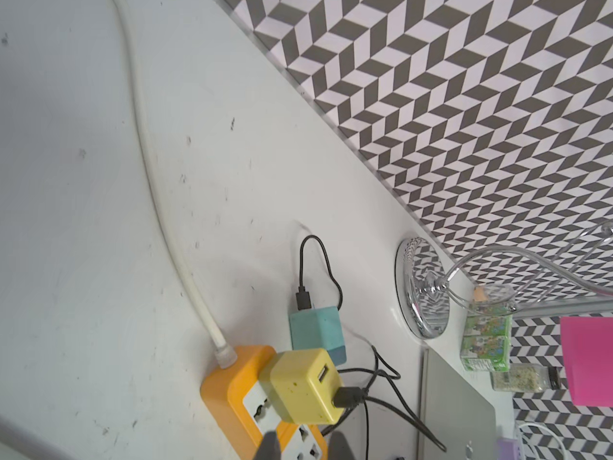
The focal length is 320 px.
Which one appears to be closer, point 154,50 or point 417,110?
point 154,50

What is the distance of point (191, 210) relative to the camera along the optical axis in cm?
25.2

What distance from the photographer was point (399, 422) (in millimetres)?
397

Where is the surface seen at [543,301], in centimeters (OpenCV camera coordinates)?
(57.7, 16.7, 83.6)

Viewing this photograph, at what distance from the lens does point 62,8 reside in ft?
0.717

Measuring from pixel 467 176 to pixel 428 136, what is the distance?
0.102m

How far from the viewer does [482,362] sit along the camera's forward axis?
567 mm

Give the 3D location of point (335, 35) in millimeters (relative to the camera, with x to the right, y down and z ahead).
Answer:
(30, -198, 372)

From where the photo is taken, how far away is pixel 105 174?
0.209 metres

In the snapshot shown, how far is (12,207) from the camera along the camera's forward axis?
165mm

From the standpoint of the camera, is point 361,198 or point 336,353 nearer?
point 336,353

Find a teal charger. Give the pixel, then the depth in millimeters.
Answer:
[316, 334], 279 millimeters

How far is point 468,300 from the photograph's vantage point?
26.68 inches

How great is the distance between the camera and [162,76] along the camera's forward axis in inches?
10.51

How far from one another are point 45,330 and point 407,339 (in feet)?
1.390

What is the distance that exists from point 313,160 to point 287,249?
125mm

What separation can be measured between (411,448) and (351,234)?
0.259 m

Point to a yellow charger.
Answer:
(301, 391)

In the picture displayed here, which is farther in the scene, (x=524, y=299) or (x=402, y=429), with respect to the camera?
(x=524, y=299)
